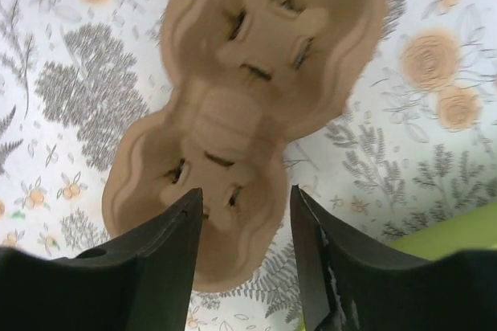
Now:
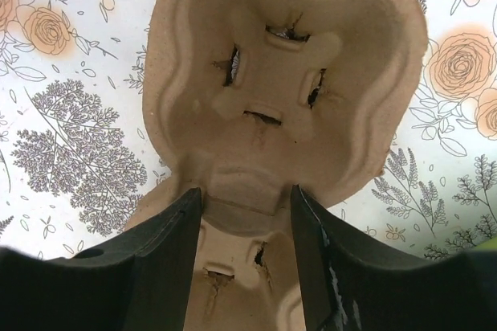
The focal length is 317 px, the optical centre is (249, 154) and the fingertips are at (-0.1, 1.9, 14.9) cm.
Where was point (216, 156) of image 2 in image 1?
[212, 84]
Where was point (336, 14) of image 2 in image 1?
out of view
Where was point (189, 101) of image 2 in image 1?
[198, 37]
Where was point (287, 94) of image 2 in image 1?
[279, 54]
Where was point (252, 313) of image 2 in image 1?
[220, 248]
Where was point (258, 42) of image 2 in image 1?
[263, 7]
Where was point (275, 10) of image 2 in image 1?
out of view
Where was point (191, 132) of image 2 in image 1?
[196, 63]
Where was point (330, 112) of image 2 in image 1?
[310, 66]
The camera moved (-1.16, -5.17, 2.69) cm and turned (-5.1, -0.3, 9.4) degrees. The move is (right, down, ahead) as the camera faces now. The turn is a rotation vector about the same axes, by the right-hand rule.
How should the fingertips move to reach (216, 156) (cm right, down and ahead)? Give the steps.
Match in image 1: (212, 84)
Lens distortion: small
Without the rotation = (212, 84) rotated by (5.1, 0.3, -9.4) degrees = (199, 61)
Disparity in y = 61 - 156 = -95 px
Pixels from centre = 61 - 154 = -93 px
Depth = (focal length × move down - pixels from centre × move ahead) / disparity = (317 × (-5.17) - (-93) × 2.69) / (-95) = (-1638.89 - (-250.17)) / (-95) = -1388.72 / (-95) = 14.6 cm
Right of the camera = (x - centre x) × depth / focal length = (216 - 249) × 14.6 / 317 = -1.5 cm
Down from the camera = (y - centre y) × depth / focal length = (156 - 154) × 14.6 / 317 = 0.1 cm
From the fingertips = (right, down, depth) - fingertips = (-1.5, 0.1, 14.6) - (-0.1, 1.9, 14.9) = (-1.4, -1.8, -0.3) cm
Between the fingers? maybe
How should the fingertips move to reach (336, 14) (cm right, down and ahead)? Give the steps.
Match in image 1: out of view, so can't triangulate
Estimated depth ≈ 13.0 cm
Right of the camera = (x - centre x) × depth / focal length = (336 - 249) × 13.0 / 317 = 3.6 cm
Down from the camera = (y - centre y) × depth / focal length = (14 - 154) × 13.0 / 317 = -5.7 cm
From the fingertips = (right, down, depth) - fingertips = (3.6, -5.7, 13.0) - (-0.1, 1.9, 14.9) = (3.7, -7.6, -1.9) cm
Between the fingers? no
